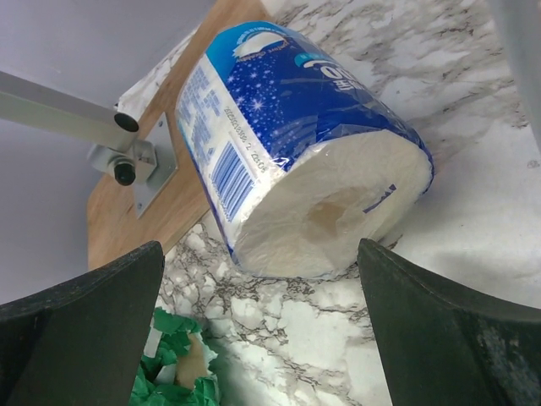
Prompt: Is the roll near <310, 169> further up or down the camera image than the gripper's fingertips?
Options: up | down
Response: up

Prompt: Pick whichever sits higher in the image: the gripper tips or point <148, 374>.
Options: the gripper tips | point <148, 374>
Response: the gripper tips

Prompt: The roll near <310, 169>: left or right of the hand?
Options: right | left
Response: right

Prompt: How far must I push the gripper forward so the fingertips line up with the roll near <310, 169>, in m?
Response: 0.008 m

